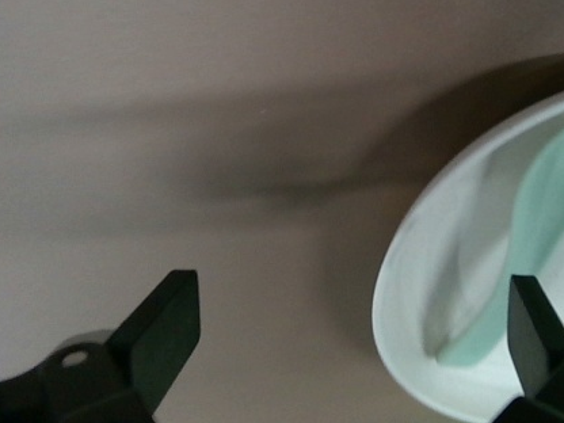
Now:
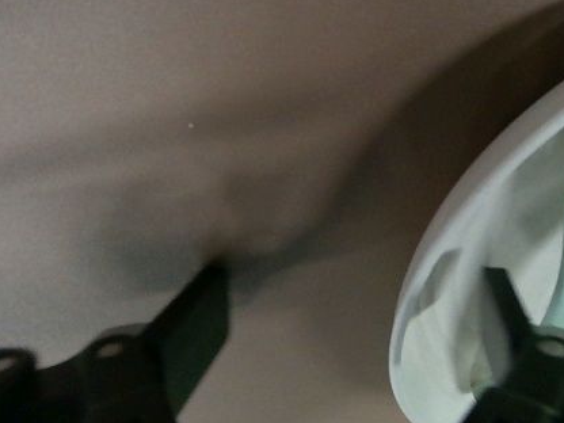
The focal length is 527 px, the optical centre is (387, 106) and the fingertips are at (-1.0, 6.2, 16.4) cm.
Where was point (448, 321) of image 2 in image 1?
[420, 292]
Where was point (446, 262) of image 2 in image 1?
[423, 237]
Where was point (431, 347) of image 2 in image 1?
[407, 314]
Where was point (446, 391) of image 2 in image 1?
[416, 352]
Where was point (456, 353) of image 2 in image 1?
[425, 321]
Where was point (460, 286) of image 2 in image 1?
[434, 261]
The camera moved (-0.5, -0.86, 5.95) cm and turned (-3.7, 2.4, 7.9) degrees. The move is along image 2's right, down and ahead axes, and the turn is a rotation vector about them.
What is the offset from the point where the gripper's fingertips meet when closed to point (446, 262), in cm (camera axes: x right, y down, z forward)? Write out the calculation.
In image 1: (423, 237)
Lens distortion: small
Corrected for the turn = (423, 237) rotated by (3.7, -2.4, -7.9) degrees = (416, 197)
Disparity in y = 197 - 262 = -65 px
Pixels from centre = 197 - 106 = 91 px
Depth = (focal length × move down - pixels from centre × move ahead) / disparity = (527 × (-0.86) - 91 × 5.95) / (-65) = (-453.22 - 541.45) / (-65) = -994.67 / (-65) = 15.3 cm
Right of the camera = (x - centre x) × depth / focal length = (446 - 387) × 15.3 / 527 = 1.7 cm
Down from the camera = (y - centre y) × depth / focal length = (262 - 106) × 15.3 / 527 = 4.5 cm
From the fingertips = (right, down, depth) - fingertips = (1.7, 4.5, 15.3) - (-1.0, 6.2, 16.4) = (2.7, -1.7, -1.1) cm
Would closing now pinch that exact spot? maybe
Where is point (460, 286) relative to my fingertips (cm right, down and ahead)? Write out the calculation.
In image 1: (434, 261)
Lens distortion: small
Corrected for the turn = (434, 261) rotated by (3.7, -2.4, -7.9) degrees = (429, 218)
Disparity in y = 218 - 286 = -68 px
Pixels from centre = 218 - 106 = 112 px
Depth = (focal length × move down - pixels from centre × move ahead) / disparity = (527 × (-0.86) - 112 × 5.95) / (-68) = (-453.22 - 666.4) / (-68) = -1119.62 / (-68) = 16.5 cm
Right of the camera = (x - centre x) × depth / focal length = (460 - 387) × 16.5 / 527 = 2.3 cm
Down from the camera = (y - centre y) × depth / focal length = (286 - 106) × 16.5 / 527 = 5.6 cm
From the fingertips = (right, down, depth) - fingertips = (2.3, 5.6, 16.5) - (-1.0, 6.2, 16.4) = (3.3, -0.6, 0.1) cm
Would closing now pinch that exact spot? maybe
